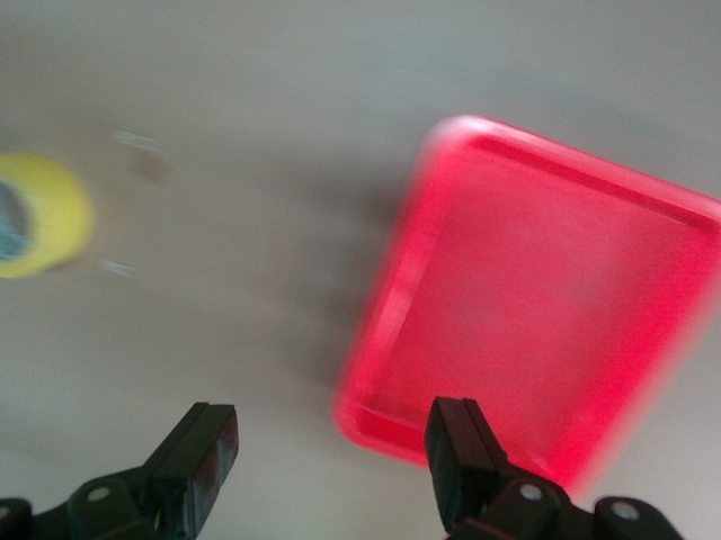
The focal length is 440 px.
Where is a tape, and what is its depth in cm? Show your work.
Location: (46, 210)
Endpoints: (46, 158), (46, 269)
Size in the image = 269 − 158 = 111 px
Real size ≈ 10.4 cm
Distance = focal length × real size / size in the image = 440 × 10.4 / 111 = 41.2 cm
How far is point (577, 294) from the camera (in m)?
0.404
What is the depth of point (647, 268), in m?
0.389
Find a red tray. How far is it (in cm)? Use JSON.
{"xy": [549, 276], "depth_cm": 40.1}
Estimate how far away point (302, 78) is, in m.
0.368
